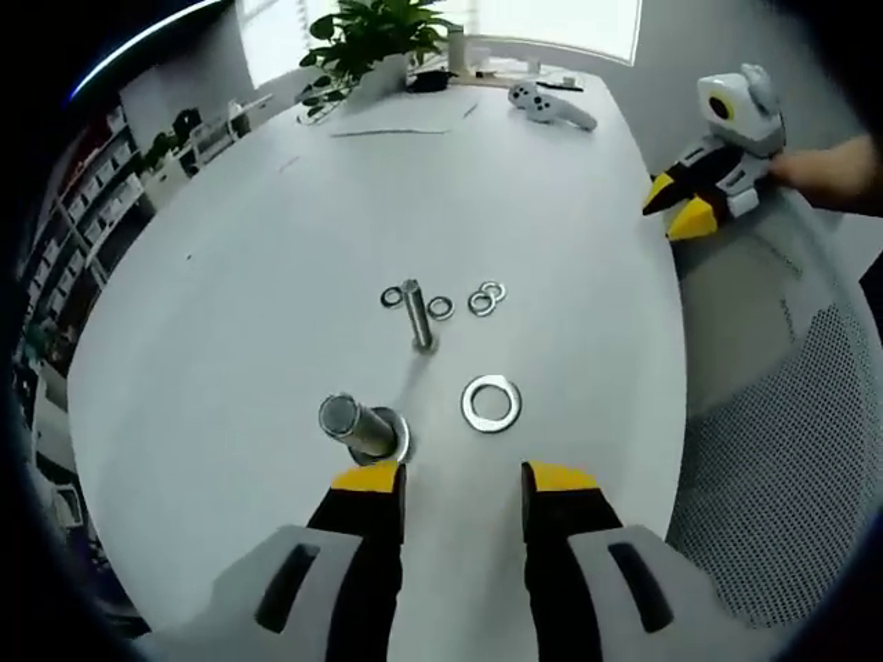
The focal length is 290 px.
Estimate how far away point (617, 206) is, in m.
0.268
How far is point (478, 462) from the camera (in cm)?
15.2
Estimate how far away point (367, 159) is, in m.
0.343
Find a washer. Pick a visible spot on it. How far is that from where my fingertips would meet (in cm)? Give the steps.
Where the fingertips would meet: at (452, 447), depth: about 12.4 cm
Washer: at (489, 426), depth: about 16.1 cm
Ahead = object depth - fingertip depth = 16.1 - 12.4 = 3.7 cm
Right of the fingertips: about 2.1 cm
Down from the fingertips: about 0.2 cm
Straight-line distance = sqrt(ahead^2 + right^2 + down^2) = sqrt(3.7^2 + 2.1^2 + 0.2^2) = 4.3 cm
